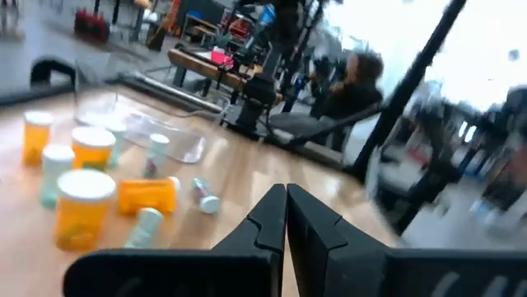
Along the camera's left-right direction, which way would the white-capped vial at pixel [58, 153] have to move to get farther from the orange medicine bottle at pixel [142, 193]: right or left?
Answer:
left
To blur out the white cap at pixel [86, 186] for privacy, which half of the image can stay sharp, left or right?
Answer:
right
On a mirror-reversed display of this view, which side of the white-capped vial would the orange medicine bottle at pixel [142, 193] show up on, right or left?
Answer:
left
